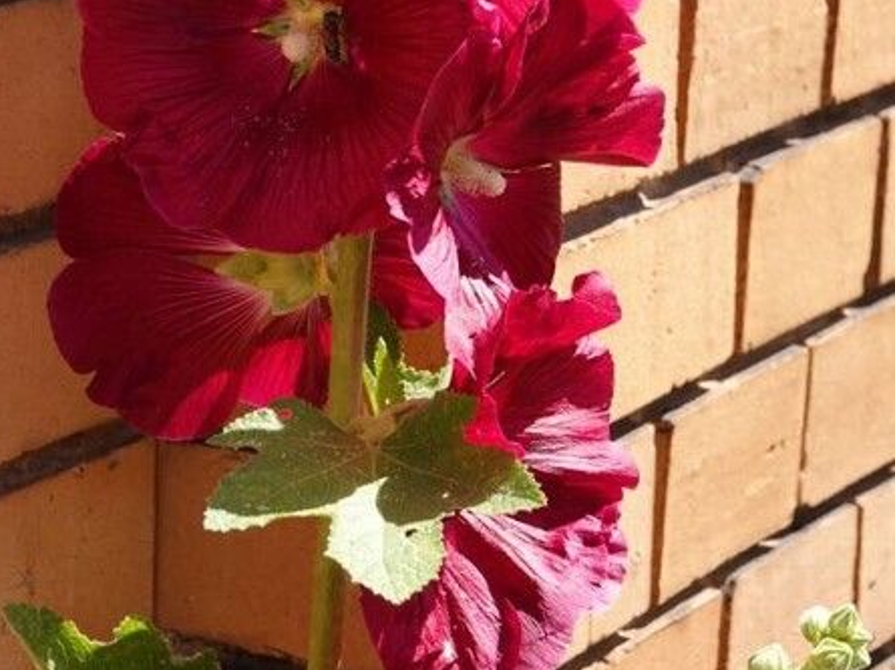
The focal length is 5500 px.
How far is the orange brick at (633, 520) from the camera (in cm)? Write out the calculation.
Endpoints: (648, 422), (614, 634)
True size ≈ 7.3 cm
Apparent size = √((648 - 614)² + (634 - 422)²) = 215 px
Distance from the camera = focal length · true size / apparent size = 5500 · 7.3 / 215 = 186.7 cm
